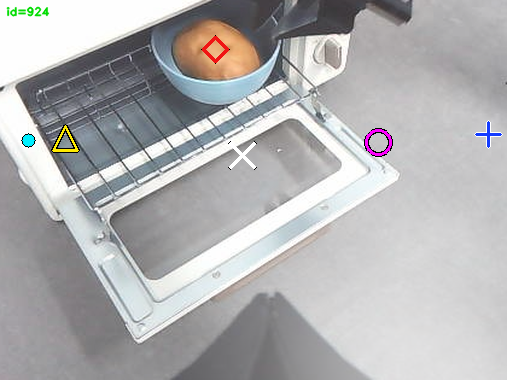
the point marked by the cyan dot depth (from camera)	446 mm
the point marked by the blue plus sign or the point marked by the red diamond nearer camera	The point marked by the red diamond
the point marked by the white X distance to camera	613 mm
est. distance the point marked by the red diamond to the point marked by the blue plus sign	325 mm
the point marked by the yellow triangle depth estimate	558 mm
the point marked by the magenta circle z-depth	618 mm
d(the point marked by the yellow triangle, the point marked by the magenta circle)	335 mm
